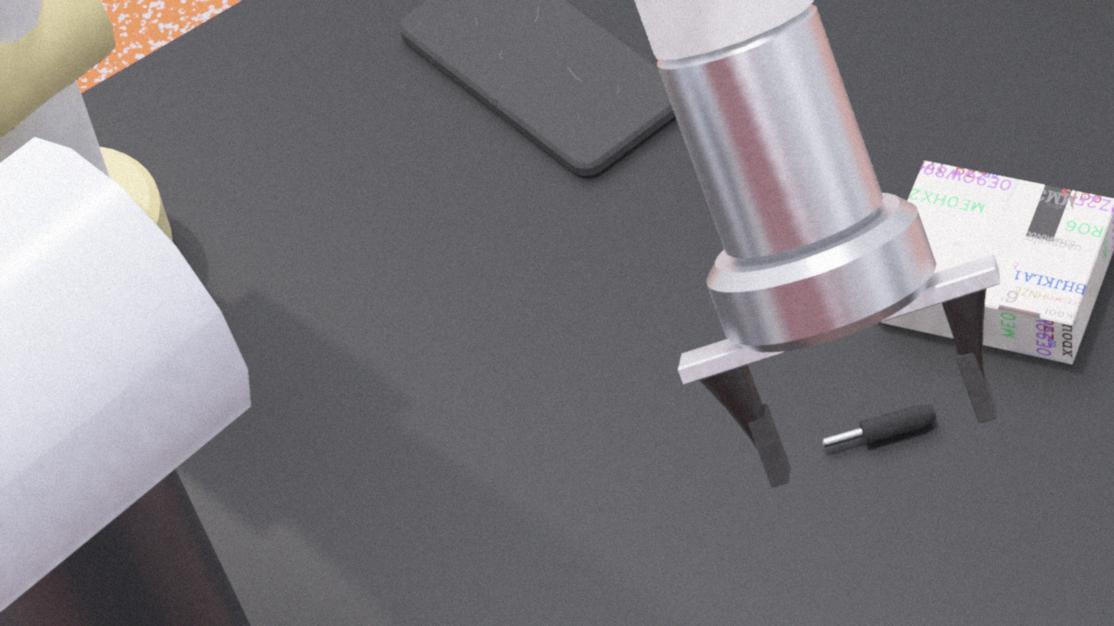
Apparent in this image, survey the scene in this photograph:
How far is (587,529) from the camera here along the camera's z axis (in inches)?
56.47

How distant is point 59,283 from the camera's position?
923mm

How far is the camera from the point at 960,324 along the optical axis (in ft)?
3.45

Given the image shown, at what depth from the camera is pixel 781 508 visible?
4.686ft

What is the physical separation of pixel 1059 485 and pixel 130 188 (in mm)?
452

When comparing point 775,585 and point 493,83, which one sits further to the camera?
point 493,83

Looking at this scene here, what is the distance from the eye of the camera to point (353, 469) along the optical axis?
147.1 cm

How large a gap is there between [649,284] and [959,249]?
0.14m

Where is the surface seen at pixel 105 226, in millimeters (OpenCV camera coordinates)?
(-126, -24, 931)

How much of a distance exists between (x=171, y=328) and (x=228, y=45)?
73.0 centimetres

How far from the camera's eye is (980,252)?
1.47m

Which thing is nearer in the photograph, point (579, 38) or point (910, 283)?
point (910, 283)

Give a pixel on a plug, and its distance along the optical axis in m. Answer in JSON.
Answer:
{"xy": [887, 424], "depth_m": 1.438}

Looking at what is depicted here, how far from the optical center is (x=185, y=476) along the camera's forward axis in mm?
1480

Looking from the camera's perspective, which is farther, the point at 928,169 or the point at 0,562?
the point at 928,169

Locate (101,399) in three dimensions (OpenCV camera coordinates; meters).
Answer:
(-0.126, 0.024, 0.923)

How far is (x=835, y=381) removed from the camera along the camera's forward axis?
1.47 metres

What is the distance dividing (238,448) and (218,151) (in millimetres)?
182
